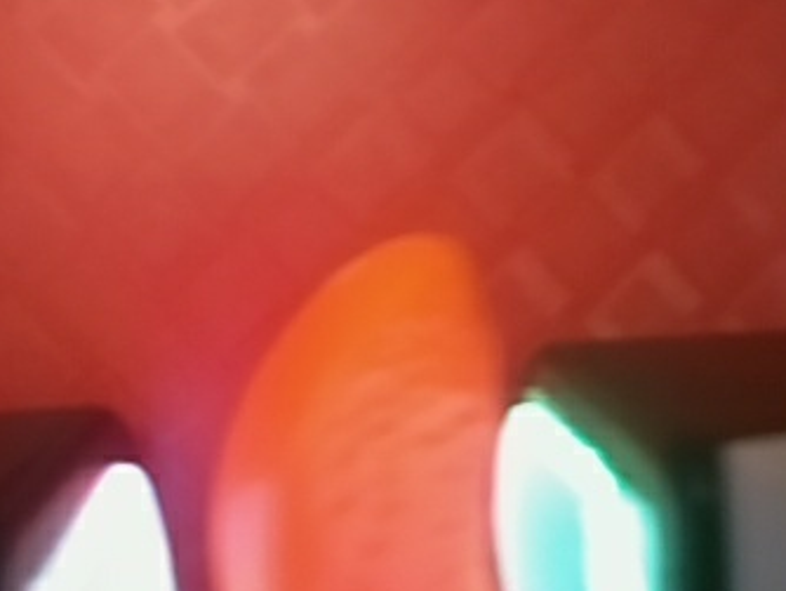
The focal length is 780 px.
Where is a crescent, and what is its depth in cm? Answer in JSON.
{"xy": [363, 516], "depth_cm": 6.3}
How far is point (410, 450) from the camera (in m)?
0.063
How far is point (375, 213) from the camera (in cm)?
6.4
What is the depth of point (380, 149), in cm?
6.5
